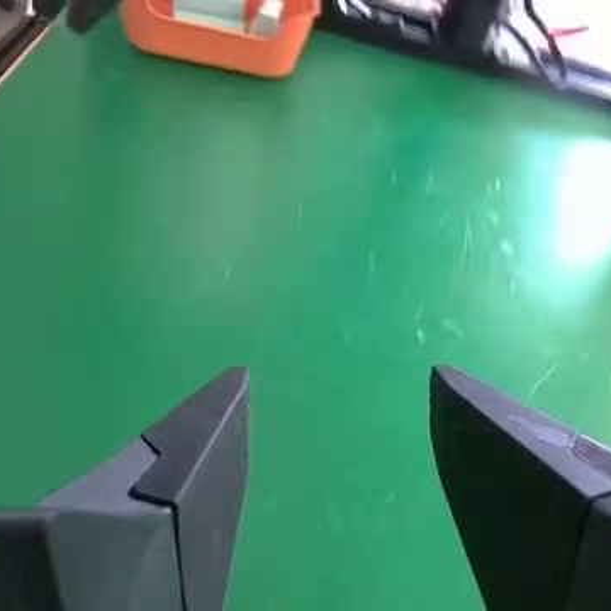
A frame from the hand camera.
Could you work out how far sideways the hand needs to shift to line up with the orange tray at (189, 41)? Don't use digits. Ninety-three millimetres left.
Distance of the orange tray from the lens? Don't use digits. Four hundred eighteen millimetres.
